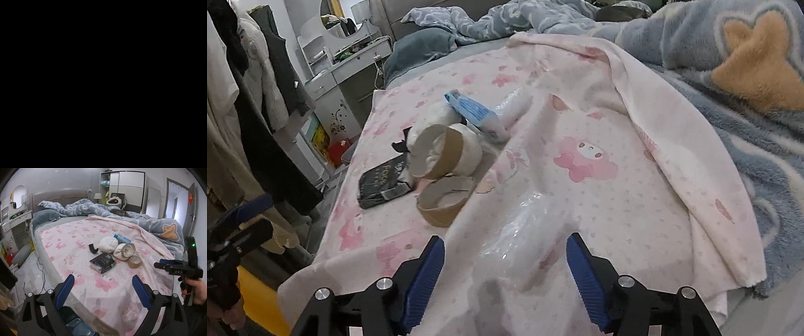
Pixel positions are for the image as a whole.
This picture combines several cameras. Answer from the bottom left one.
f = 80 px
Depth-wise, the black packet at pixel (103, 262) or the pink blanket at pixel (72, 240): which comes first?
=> the black packet
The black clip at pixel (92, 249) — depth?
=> 0.312 metres
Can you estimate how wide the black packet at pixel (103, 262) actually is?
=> 0.072 metres
